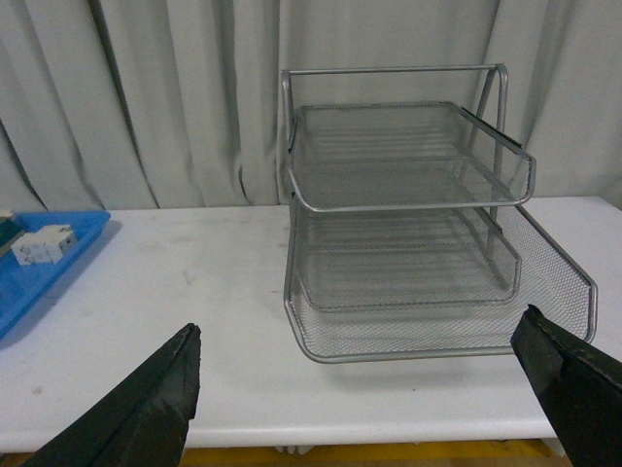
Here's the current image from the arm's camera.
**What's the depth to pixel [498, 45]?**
Approximately 61 cm.

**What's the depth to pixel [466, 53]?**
Approximately 65 cm.

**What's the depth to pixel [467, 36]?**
Approximately 63 cm.

